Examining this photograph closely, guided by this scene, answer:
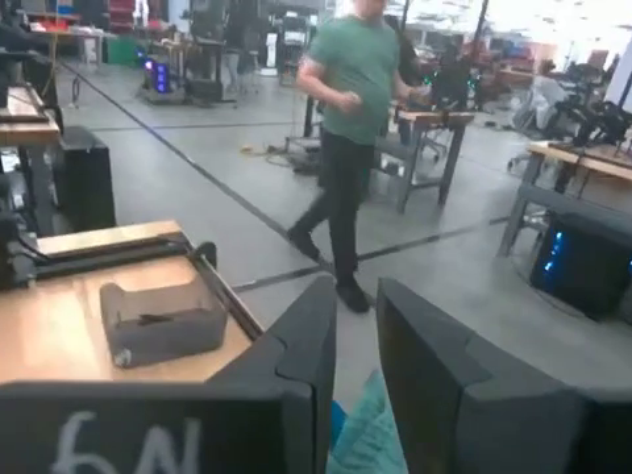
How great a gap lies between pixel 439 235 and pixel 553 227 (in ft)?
2.90

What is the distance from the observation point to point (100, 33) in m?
5.56

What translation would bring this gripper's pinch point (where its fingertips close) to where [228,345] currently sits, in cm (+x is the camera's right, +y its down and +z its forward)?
(-16.2, 17.1, 63.5)

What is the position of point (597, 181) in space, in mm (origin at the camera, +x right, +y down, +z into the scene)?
(1877, -374, 2868)

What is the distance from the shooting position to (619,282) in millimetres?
2455

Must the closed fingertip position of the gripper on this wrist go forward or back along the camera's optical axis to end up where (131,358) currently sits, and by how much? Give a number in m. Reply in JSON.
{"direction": "forward", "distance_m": 0.559}

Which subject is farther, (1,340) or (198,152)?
(198,152)

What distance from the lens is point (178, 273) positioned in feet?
3.06

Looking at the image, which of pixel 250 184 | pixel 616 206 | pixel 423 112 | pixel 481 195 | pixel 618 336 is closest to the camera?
pixel 618 336

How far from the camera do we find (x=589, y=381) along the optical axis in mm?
2065

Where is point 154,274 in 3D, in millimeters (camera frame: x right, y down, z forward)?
(-347, 80, 916)

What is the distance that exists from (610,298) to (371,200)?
1.98 meters

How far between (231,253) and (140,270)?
179.0 cm

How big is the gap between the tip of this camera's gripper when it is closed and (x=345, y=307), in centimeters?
231.5

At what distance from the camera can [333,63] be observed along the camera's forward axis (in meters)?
2.03

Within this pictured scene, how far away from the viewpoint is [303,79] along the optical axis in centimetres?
205.3

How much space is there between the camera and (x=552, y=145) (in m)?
2.79

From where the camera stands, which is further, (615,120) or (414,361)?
(615,120)

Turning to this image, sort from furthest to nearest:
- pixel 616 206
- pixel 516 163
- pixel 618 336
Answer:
pixel 516 163
pixel 616 206
pixel 618 336

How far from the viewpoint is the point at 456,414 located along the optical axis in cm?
6.2

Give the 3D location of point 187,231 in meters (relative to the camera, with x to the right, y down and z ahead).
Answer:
(-0.877, -0.041, 2.910)

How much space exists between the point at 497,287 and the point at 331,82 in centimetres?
168.3

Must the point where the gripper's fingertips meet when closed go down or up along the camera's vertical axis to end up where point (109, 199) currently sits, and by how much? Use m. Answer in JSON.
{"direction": "up", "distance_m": 0.259}

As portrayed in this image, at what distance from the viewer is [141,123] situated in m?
5.07

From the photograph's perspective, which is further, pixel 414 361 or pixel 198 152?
pixel 198 152

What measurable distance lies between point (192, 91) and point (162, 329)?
5.66 meters

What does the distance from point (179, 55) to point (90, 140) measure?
3390 mm
